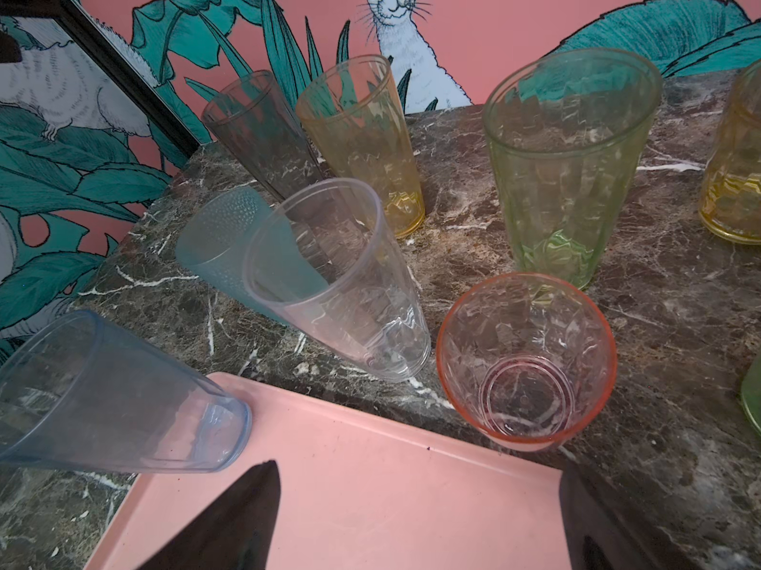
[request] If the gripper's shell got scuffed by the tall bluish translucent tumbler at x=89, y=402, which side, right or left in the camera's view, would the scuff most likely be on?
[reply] left
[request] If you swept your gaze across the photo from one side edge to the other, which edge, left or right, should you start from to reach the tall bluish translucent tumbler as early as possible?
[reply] left
